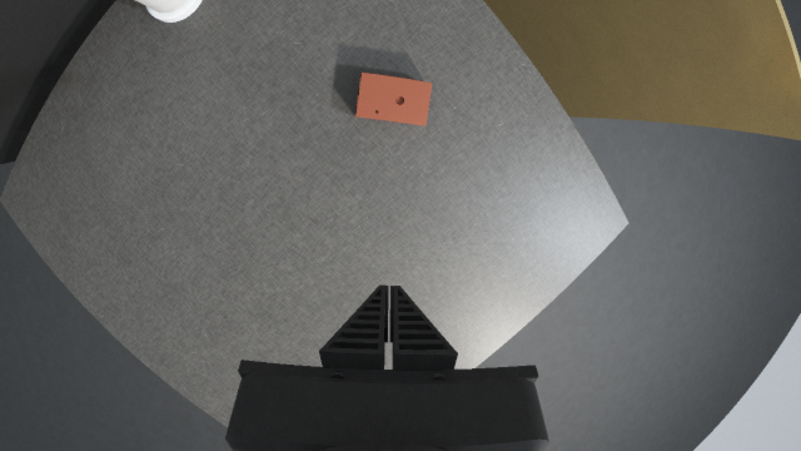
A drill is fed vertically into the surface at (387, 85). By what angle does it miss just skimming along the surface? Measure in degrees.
90
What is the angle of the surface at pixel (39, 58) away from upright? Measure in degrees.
0
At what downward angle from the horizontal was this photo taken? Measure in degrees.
72
